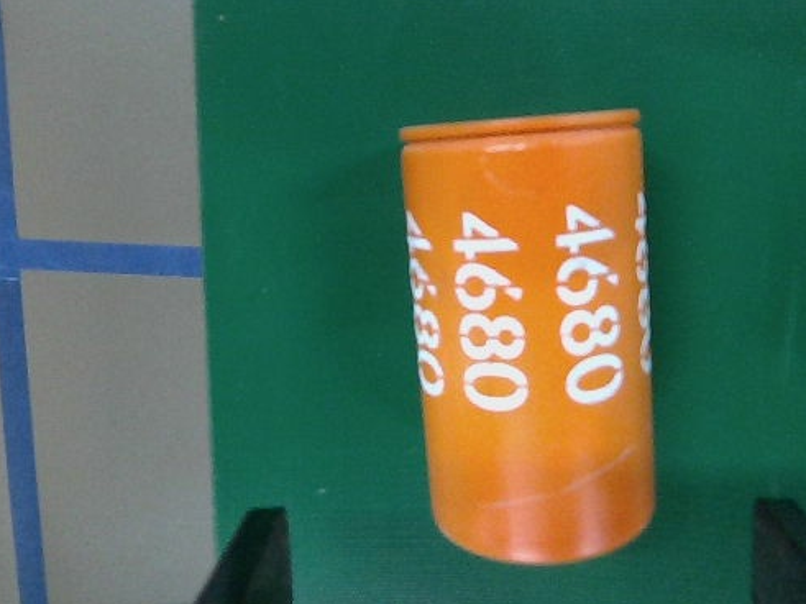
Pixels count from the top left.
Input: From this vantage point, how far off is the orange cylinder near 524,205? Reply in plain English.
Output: Roughly 5.2 inches.
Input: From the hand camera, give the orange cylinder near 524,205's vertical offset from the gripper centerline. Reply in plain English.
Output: The orange cylinder near 524,205 is 2.7 inches up.
